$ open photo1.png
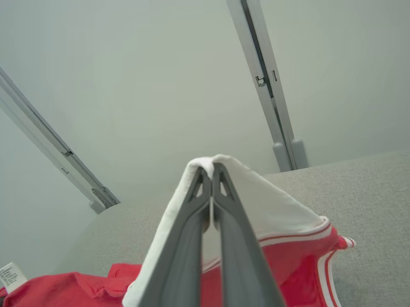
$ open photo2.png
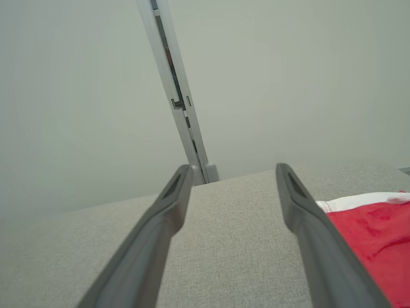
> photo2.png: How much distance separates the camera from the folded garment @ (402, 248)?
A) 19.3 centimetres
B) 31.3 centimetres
A
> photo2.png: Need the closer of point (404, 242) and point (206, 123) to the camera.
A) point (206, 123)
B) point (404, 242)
B
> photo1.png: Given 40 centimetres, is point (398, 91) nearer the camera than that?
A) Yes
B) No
B
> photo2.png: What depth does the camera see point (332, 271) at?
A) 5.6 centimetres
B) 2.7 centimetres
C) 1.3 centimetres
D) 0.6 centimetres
A
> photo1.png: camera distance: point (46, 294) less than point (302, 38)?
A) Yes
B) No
A
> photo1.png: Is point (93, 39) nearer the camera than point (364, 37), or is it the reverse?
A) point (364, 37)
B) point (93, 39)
A
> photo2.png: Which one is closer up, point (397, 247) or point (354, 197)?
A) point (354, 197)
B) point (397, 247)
B
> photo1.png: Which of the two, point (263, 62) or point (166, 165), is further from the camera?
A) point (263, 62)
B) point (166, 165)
B
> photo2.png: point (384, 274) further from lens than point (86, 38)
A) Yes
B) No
B
